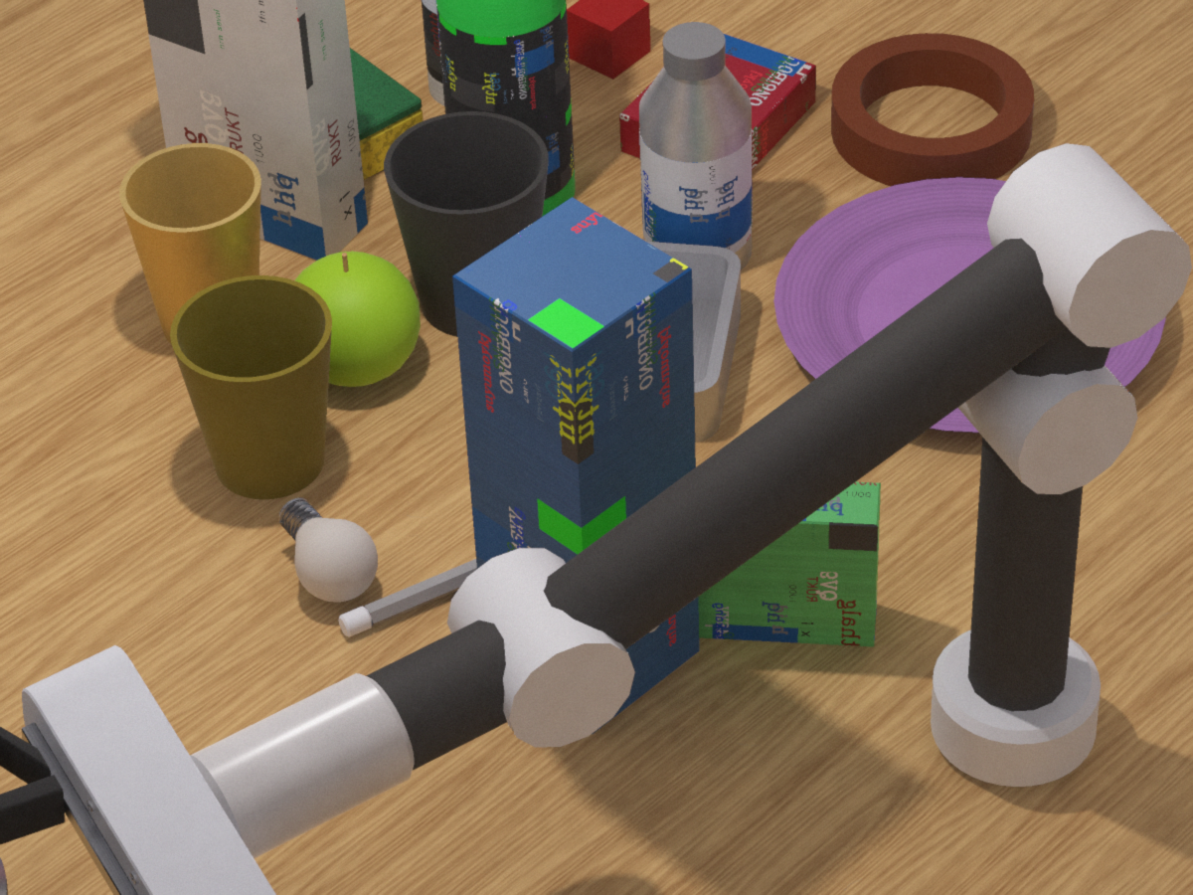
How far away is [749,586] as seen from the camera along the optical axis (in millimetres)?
1470

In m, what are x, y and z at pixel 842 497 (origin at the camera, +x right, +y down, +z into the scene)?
(0.107, 0.022, 1.450)

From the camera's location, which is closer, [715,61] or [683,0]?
[715,61]

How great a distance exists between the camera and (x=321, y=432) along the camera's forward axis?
1.564 metres

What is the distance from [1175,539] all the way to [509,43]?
402 millimetres

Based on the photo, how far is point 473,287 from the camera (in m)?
1.334

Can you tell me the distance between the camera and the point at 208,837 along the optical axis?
1.239 meters

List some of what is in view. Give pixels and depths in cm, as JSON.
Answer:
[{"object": "bulb", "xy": [329, 552], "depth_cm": 149.6}]

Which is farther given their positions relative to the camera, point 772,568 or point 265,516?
point 265,516

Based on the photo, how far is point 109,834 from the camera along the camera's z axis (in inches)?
48.93

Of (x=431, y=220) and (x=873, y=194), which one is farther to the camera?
(x=873, y=194)

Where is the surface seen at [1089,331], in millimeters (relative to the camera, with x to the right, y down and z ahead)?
(185, -44, 1259)

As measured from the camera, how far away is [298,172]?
1.662 meters

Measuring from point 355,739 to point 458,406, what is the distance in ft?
1.216

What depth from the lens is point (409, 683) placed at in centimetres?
128.5

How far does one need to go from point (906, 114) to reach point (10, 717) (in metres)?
0.593

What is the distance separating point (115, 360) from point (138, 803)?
446mm

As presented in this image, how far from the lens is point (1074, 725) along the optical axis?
4.621 ft
